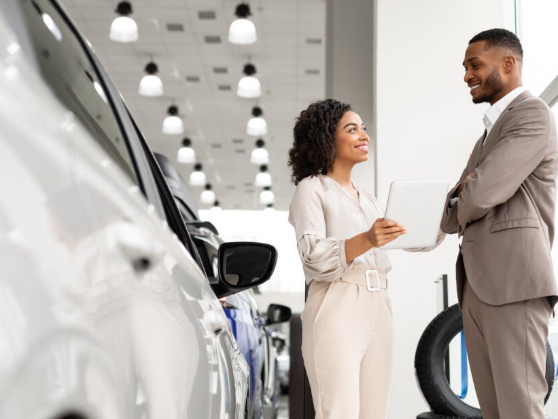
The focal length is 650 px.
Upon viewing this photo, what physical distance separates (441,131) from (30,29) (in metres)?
4.28

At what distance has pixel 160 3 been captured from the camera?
8350mm

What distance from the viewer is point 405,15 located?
491 centimetres

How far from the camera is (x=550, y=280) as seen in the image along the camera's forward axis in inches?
77.5

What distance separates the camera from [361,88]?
6758 mm

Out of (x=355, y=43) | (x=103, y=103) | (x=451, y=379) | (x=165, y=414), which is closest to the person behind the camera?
(x=165, y=414)

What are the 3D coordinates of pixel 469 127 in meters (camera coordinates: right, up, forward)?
(1.37, 0.59, 4.66)

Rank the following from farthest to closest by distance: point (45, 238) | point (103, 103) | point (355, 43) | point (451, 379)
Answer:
point (355, 43)
point (451, 379)
point (103, 103)
point (45, 238)

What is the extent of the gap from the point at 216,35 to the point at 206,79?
171cm

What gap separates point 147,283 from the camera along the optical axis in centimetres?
70

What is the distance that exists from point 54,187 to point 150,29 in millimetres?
9099

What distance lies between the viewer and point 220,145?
14.9 meters

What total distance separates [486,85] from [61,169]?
1999 millimetres

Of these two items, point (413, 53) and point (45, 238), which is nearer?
point (45, 238)

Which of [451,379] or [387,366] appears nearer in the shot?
[387,366]

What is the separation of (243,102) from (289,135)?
2287mm

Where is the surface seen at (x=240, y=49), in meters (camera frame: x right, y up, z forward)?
(-0.58, 2.39, 9.76)

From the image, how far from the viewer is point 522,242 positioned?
2.02 meters

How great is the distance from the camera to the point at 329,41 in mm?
7335

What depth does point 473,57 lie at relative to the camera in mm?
2306

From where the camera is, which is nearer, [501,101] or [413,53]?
[501,101]

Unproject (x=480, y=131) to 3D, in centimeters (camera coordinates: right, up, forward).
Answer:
(144, 55, 462)

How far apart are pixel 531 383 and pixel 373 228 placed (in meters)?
0.67
